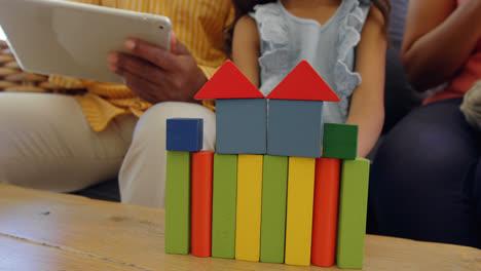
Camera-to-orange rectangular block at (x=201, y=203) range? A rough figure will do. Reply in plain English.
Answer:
From the lens, the orange rectangular block at (x=201, y=203) is about 51 centimeters away.
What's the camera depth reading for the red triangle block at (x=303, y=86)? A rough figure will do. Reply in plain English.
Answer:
The camera is separated from the red triangle block at (x=303, y=86) by 48 centimeters.
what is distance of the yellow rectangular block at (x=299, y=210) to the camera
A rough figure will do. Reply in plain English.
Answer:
The distance between the camera and the yellow rectangular block at (x=299, y=210) comes out to 49 centimeters.
